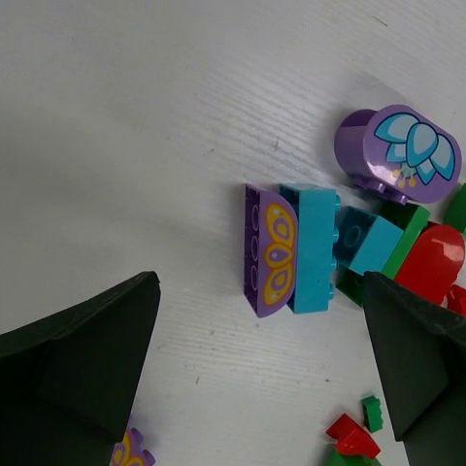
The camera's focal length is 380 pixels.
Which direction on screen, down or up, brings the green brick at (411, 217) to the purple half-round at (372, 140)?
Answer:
up
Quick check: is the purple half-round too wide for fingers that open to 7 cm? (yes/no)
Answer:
no
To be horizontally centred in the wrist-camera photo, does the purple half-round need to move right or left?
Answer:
left
